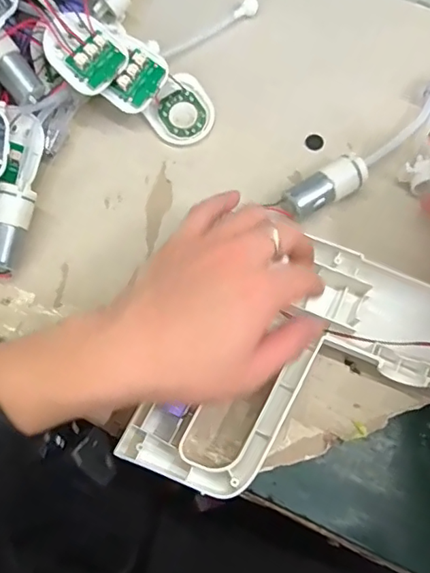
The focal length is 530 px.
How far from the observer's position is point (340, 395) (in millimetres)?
367

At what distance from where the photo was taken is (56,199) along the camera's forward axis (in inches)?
15.89

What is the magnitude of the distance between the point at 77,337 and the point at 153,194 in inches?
7.08

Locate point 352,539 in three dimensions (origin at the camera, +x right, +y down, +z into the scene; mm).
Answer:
(88, 164, 342)

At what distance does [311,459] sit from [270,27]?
0.342m

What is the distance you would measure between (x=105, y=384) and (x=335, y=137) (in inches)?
11.24

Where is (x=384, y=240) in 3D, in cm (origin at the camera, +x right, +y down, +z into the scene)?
(12.1, -3.2, 40.3)

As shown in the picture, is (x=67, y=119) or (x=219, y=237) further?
(x=67, y=119)

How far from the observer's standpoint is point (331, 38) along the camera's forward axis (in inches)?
17.94

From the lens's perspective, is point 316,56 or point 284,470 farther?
point 316,56

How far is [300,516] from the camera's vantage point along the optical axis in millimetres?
348

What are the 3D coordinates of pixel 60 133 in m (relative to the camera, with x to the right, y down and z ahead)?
(-0.119, -0.117, 0.412)

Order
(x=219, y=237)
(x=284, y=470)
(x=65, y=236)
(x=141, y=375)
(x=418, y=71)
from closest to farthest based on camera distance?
(x=141, y=375), (x=219, y=237), (x=284, y=470), (x=65, y=236), (x=418, y=71)

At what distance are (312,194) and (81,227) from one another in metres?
0.169

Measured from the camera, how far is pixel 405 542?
13.73 inches

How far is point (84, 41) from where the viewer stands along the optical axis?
0.391m

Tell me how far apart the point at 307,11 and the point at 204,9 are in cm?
8.4

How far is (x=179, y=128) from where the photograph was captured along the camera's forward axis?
1.386 feet

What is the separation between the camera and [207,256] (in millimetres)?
271

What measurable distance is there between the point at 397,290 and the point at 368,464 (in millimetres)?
119

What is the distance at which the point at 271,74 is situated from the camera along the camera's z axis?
1.462ft

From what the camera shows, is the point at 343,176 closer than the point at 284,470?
No

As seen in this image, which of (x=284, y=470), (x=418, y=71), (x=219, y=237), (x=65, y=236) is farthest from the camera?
(x=418, y=71)
